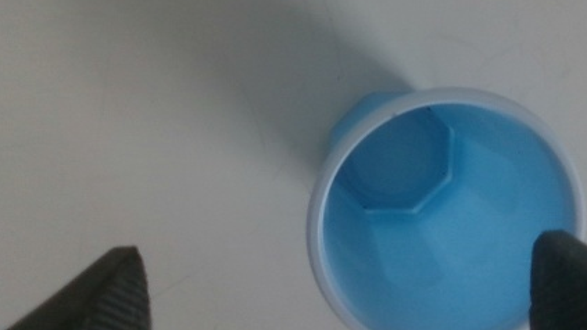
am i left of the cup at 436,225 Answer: Yes.
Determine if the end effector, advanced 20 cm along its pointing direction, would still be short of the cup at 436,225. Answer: No.
